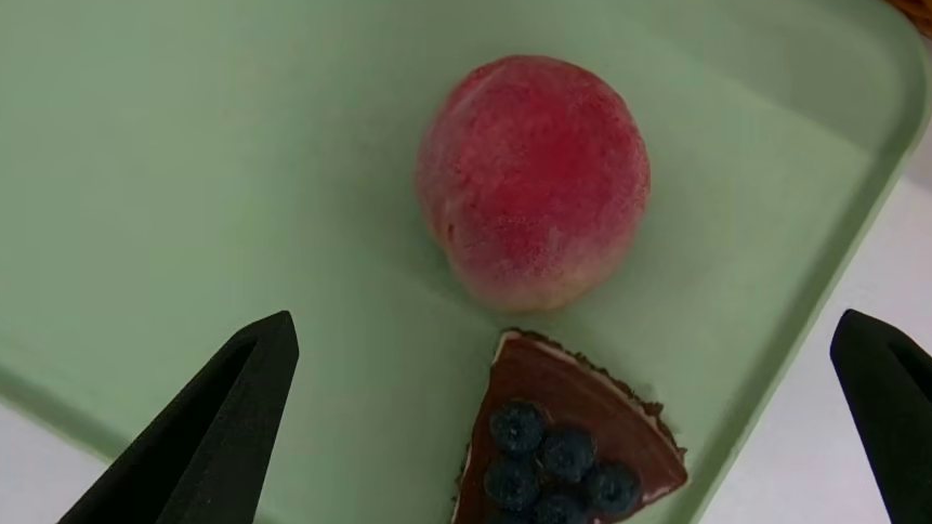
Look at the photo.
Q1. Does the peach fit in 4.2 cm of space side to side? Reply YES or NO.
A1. NO

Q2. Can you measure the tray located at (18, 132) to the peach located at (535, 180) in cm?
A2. 20.2 cm

